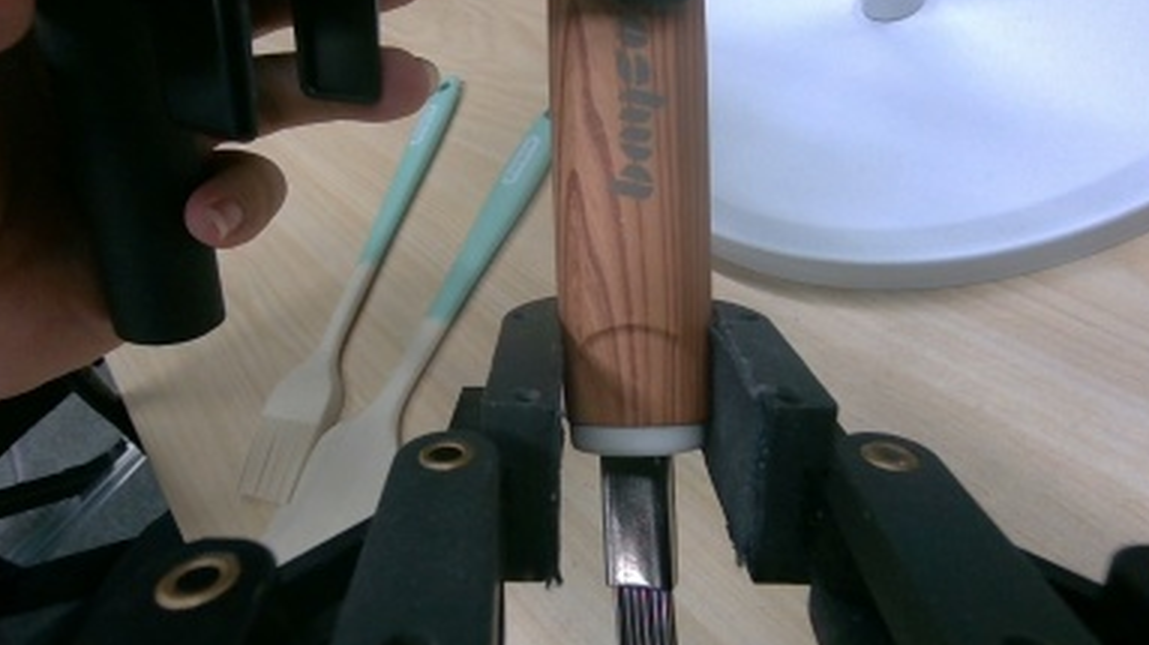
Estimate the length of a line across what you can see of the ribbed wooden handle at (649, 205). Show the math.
Physical span ≈ 2.1 cm
Opposite edges: (555, 209), (705, 203)
Apparent span = √((705 − 555)² + (209 − 203)²) = 150 px
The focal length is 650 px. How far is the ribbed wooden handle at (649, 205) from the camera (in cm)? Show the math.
Distance = focal length × physical span / apparent span = 650 × 2.1 / 150 = 9.1 cm
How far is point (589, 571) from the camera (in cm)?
17.4
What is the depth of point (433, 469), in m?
0.067
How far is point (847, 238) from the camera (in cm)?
17.9
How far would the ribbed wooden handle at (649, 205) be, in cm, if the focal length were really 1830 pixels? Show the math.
Distance = focal length × physical span / apparent span = 1830 × 2.1 / 150 = 25.6 cm
